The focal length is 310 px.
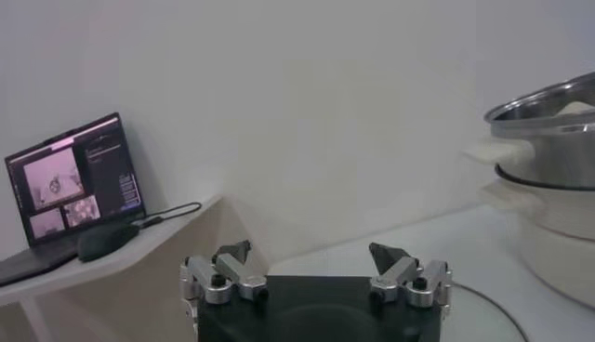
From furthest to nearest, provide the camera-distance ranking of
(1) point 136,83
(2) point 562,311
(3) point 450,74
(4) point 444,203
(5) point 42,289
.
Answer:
(1) point 136,83
(4) point 444,203
(3) point 450,74
(5) point 42,289
(2) point 562,311

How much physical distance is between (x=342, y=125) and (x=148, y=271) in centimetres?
62.3

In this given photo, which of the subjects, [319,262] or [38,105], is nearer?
[319,262]

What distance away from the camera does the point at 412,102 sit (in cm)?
63.1

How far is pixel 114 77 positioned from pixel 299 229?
0.564m

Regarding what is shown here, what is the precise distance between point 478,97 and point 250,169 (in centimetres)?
50.4

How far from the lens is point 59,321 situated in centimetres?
86.5

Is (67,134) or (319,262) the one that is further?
(67,134)

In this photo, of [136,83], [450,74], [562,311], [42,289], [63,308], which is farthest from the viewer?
[63,308]

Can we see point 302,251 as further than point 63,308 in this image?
No

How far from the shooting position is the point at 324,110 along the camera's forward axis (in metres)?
0.659

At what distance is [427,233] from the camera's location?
0.611 m

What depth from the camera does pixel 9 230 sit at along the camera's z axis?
82.9 cm

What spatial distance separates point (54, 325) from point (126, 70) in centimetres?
76.0

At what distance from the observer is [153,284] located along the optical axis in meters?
0.801

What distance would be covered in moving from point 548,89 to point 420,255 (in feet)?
1.054

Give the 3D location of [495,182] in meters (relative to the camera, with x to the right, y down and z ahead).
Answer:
(0.255, 0.013, 0.393)

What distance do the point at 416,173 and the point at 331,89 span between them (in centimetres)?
25.6

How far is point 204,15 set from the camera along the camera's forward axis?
25.91 inches

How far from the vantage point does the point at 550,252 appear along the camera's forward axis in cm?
34.5

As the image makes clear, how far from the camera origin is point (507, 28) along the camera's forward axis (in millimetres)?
580

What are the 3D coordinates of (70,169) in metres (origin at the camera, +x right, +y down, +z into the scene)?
(-0.566, -0.007, 0.749)

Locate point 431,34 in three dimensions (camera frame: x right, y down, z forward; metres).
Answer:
(0.263, -0.272, 0.601)
